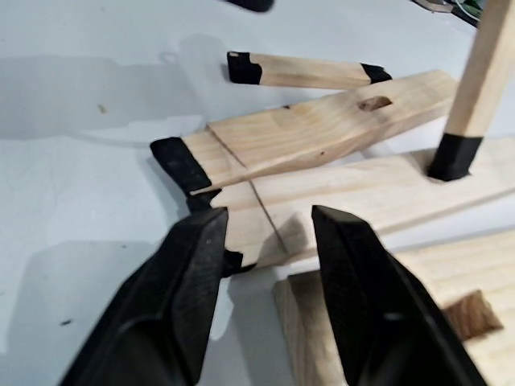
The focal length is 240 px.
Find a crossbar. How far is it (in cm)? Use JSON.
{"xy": [471, 73], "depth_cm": 11.2}
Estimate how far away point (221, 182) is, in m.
0.122
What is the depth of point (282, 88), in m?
0.199
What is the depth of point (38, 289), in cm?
9.5
